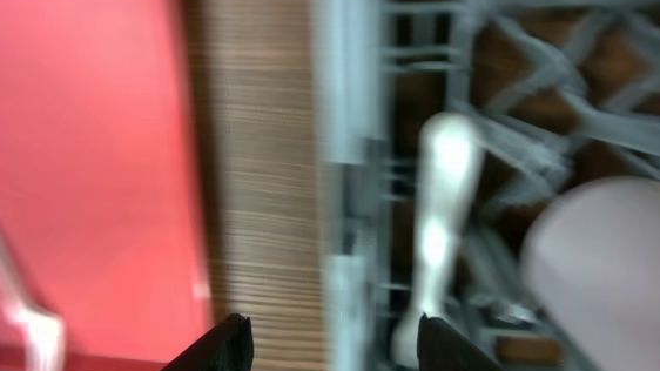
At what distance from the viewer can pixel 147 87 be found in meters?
0.221

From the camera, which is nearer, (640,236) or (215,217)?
(640,236)

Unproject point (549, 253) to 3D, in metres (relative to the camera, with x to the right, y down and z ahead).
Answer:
(0.093, 0.029, 0.159)

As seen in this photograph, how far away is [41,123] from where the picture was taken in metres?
0.239

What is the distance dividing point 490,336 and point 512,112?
0.126 metres

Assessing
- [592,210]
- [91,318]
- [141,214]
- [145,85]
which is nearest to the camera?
[592,210]

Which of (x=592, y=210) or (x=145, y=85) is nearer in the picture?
(x=592, y=210)

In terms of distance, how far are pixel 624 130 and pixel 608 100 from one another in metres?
0.046

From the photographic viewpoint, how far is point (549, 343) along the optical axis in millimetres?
224

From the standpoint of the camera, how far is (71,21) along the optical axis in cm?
21.7

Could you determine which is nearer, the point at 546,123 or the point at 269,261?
the point at 546,123

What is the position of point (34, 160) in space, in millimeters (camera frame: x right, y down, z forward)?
(-191, -16, 247)

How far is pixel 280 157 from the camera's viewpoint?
22.2 cm

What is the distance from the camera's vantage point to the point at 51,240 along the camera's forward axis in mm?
264

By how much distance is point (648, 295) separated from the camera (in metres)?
0.115

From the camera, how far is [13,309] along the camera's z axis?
28.6 cm

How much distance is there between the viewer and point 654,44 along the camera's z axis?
0.162 m

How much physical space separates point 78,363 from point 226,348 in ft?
0.954

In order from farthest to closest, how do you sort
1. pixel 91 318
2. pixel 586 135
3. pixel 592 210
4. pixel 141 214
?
1. pixel 91 318
2. pixel 141 214
3. pixel 586 135
4. pixel 592 210

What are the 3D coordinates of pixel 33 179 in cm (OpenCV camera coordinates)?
(-19.6, -0.4, 25.2)

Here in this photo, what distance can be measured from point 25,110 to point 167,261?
0.127 metres

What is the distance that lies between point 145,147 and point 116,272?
9.6cm

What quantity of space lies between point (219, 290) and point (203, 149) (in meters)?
0.096
